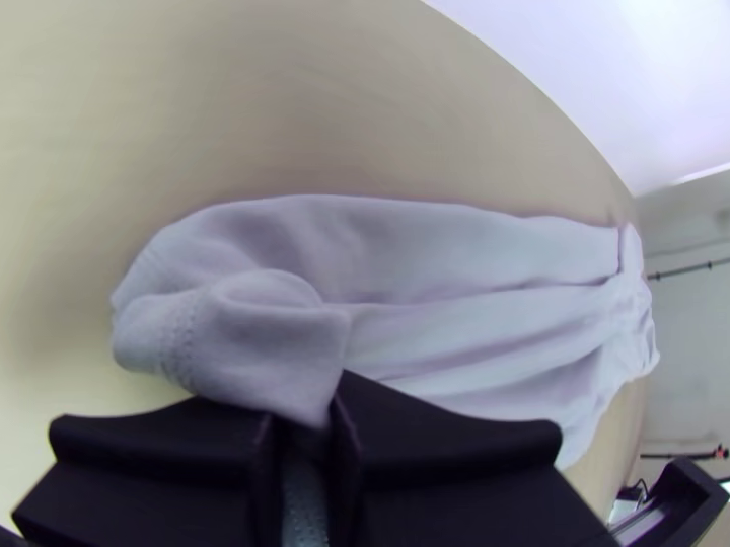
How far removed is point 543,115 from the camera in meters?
0.317

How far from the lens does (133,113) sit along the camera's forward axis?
0.300ft

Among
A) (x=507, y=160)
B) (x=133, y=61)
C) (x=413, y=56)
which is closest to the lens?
(x=133, y=61)

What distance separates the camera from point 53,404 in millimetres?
66

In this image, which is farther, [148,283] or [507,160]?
[507,160]

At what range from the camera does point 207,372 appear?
0.215ft

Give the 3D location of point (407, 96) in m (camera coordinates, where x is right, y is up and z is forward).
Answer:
(0.026, 0.097, 0.175)

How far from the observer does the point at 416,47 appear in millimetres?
194

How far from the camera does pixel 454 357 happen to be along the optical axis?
0.162 metres

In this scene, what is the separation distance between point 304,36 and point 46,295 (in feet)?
0.513

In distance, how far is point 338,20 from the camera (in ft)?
0.514

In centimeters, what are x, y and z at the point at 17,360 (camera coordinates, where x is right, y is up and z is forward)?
(-9.9, -2.6, 6.1)

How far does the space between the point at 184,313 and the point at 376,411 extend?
0.047m

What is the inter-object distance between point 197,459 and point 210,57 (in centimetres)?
14.0

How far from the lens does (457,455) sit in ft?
0.135

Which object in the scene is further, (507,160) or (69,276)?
(507,160)

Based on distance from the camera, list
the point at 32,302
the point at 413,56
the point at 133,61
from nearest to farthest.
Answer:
1. the point at 32,302
2. the point at 133,61
3. the point at 413,56

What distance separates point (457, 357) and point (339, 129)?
0.118 m

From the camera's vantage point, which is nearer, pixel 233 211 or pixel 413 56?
pixel 233 211

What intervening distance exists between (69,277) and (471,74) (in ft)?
0.914

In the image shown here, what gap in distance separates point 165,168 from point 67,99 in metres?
0.049

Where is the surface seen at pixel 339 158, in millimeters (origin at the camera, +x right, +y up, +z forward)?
(-10, 48, 140)

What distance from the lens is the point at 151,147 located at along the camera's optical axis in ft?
0.312
